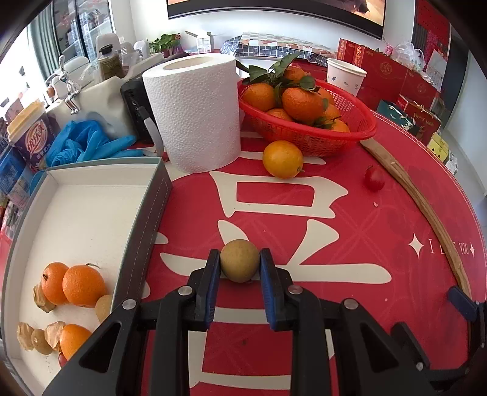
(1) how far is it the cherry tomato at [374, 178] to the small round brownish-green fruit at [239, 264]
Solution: That's roughly 15.5 centimetres.
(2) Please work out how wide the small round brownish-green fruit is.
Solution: Best guess: 2.3 centimetres.
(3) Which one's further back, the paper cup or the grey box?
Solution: The paper cup lies farther out.
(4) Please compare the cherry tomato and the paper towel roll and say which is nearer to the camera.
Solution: That's the paper towel roll.
